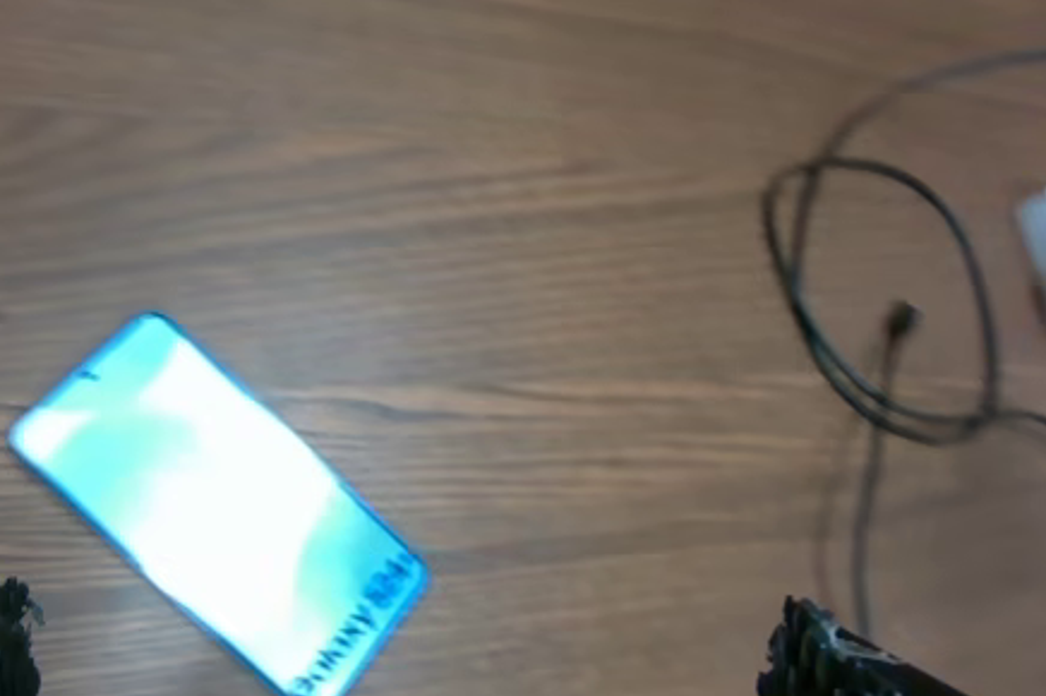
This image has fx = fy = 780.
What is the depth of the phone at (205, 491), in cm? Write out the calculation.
Actual size ≈ 15.8 cm
Endpoints: (75, 369), (375, 649)
Apparent size = √((375 − 75)² + (649 − 369)²) = 410 px
Depth = focal length × actual size / apparent size = 780 × 15.8 / 410 = 30.1 cm
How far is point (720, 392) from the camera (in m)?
0.412
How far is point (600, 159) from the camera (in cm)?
42.1
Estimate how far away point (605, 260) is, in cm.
40.5
